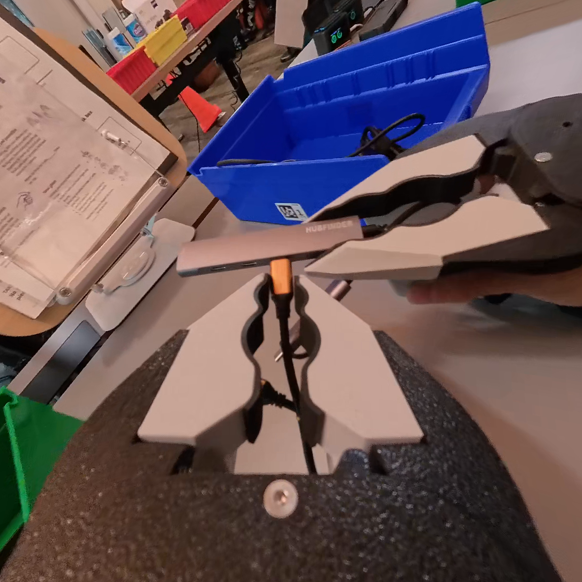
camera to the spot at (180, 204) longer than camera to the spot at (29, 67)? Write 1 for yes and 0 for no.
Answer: 1
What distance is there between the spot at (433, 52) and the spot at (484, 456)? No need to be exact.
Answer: Straight line: 0.41 metres.
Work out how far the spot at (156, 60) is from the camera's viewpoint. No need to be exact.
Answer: Approximately 1.58 metres.
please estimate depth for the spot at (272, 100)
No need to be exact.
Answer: Its depth is about 0.46 metres.
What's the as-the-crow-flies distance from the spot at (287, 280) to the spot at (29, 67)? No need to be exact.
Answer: About 0.46 metres apart.
